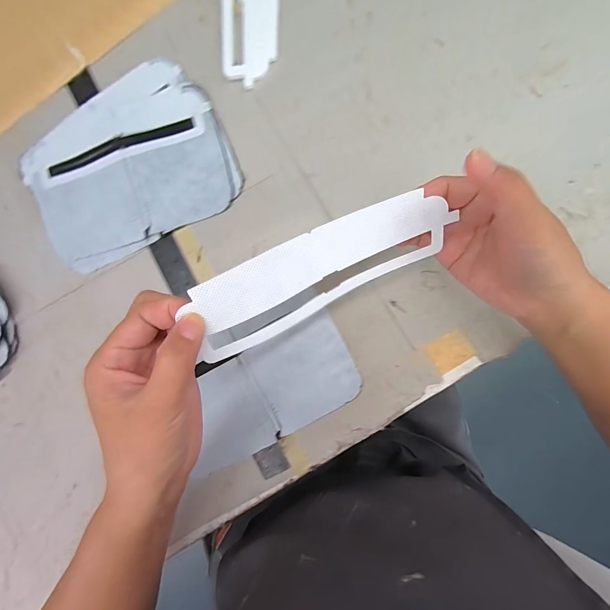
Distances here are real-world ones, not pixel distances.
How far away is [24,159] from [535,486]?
83.4 centimetres

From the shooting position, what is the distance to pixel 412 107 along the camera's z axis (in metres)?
0.30

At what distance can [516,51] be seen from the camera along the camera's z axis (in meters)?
0.28

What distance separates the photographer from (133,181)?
1.023ft

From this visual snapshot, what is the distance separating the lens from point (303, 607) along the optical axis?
18.5 centimetres

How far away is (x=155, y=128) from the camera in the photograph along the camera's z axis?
314 millimetres

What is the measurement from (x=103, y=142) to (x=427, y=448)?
0.50m

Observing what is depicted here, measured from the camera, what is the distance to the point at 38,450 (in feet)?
1.08

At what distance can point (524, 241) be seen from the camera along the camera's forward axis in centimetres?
17.7

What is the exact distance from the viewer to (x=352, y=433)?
297 millimetres

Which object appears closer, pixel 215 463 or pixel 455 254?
pixel 455 254

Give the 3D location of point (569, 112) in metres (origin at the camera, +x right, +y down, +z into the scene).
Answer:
(0.231, -0.168, 0.279)

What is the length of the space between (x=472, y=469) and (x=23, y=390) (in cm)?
52.8

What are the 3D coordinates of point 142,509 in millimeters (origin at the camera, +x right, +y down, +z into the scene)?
(-93, 117, 181)

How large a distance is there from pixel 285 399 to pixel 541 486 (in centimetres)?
50.8

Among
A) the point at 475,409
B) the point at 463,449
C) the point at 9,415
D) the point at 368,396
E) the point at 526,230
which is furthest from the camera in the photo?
the point at 475,409

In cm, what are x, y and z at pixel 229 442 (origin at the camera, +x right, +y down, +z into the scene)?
(-7.3, 13.4, 30.8)

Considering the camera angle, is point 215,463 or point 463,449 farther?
point 463,449

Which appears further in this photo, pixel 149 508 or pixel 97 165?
pixel 97 165

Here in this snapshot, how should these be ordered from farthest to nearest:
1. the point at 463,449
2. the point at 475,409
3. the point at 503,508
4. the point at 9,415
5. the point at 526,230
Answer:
the point at 475,409
the point at 463,449
the point at 9,415
the point at 503,508
the point at 526,230

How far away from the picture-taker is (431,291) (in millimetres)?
291

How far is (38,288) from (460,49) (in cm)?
46.8

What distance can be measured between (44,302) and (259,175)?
25.4 centimetres
